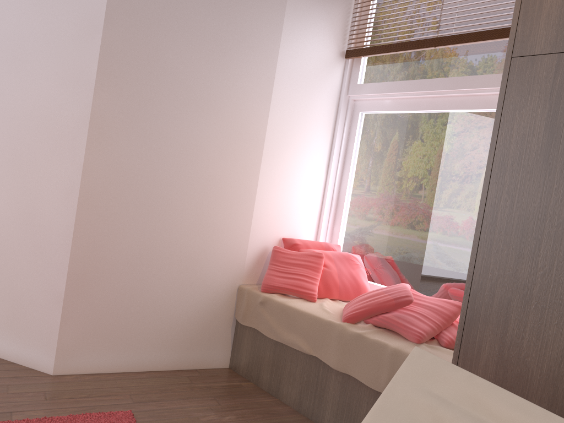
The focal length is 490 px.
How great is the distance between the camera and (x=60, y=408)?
2.22 m

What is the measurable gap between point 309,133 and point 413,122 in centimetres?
67

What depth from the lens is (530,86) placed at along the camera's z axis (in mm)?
1863

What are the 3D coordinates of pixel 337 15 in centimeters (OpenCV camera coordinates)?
(37, -131, 326)

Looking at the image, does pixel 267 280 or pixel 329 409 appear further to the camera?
pixel 267 280

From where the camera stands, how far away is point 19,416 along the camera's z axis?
82.6 inches

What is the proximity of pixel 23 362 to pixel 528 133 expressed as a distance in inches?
105

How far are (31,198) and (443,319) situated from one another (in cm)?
221

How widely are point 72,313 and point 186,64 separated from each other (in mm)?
1470

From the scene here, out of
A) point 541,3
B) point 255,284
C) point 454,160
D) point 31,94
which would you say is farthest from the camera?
point 255,284

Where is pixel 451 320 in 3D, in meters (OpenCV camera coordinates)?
(0.82, 0.53, 2.37)

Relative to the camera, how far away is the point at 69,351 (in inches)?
101

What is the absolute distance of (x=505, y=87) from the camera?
193 centimetres

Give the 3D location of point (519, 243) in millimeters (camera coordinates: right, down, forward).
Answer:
(894, 119, 1838)

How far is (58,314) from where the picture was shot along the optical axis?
2.54 meters

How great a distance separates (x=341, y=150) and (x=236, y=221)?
96 centimetres

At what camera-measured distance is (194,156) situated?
2.79 meters

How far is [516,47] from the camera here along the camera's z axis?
191cm

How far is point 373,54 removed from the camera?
3148 mm

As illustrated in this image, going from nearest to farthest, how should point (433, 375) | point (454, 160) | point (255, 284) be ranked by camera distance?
point (433, 375) < point (454, 160) < point (255, 284)

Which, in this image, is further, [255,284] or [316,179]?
[316,179]

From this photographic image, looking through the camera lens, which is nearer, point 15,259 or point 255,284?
point 15,259

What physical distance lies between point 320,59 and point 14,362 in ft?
8.34
